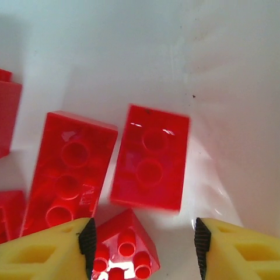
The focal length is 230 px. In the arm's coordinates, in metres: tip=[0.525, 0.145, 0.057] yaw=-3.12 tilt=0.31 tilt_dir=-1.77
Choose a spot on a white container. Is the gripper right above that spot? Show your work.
White container: pixel (133, 52)
Spot straight below the gripper: (140, 194)
Error right in the picture ≈ -0.004 m
Error up in the picture ≈ 0.077 m
Picture right, in the arm's axes = (cos(yaw), sin(yaw)) = (cos(-3.12), sin(-3.12)) = (-1.000, -0.022)
Picture up, in the arm's axes = (-sin(yaw), cos(yaw)) = (0.022, -1.000)
Move = error right × picture right + error up × picture up = -0.004 × (-1.000, -0.022) + 0.077 × (0.022, -1.000) = (0.006, -0.077) m
Target = tip + move = (0.525, 0.145) + (0.006, -0.077) = (0.531, 0.068) m
Distance to move = √(0.006² + (-0.077)²) = 0.077 m
Lined up (within 0.02 m)? 0.077 ≥ 0.02, so no
